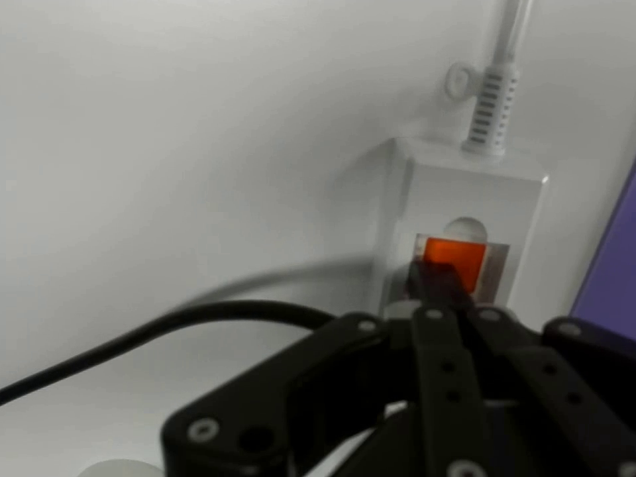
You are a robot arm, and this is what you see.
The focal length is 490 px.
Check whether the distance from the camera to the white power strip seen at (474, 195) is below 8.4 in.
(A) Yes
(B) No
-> A
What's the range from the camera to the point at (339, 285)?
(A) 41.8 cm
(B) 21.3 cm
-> B
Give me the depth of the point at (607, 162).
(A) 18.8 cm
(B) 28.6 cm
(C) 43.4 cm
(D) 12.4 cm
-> A
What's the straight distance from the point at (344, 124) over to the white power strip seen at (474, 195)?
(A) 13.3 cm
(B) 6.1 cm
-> B
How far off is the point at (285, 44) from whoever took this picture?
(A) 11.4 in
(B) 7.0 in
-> B
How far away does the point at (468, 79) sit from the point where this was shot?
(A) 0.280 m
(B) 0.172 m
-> B
